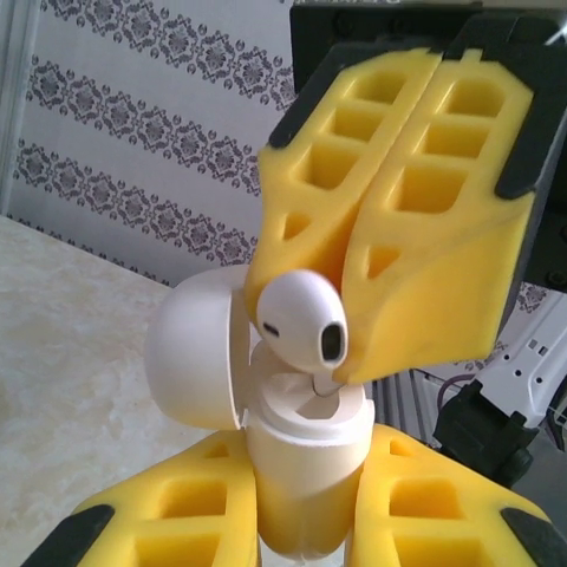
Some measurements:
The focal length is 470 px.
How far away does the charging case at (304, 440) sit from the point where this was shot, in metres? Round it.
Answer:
That's 0.07 metres.
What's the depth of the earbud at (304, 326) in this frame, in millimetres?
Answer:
Looks like 64 millimetres.
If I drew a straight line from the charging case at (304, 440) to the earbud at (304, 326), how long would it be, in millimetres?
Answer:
Straight line: 18 millimetres.
